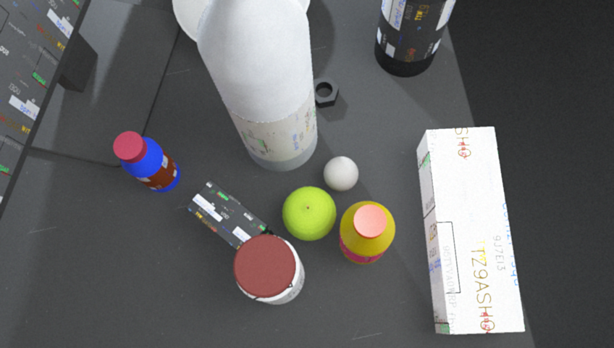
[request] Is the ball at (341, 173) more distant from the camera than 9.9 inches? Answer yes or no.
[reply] yes
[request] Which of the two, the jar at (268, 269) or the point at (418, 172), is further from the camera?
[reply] the point at (418, 172)
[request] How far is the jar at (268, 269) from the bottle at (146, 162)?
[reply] around 7.0 inches
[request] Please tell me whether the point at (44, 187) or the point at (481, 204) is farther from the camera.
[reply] the point at (44, 187)
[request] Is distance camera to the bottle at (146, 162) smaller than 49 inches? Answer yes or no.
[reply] yes
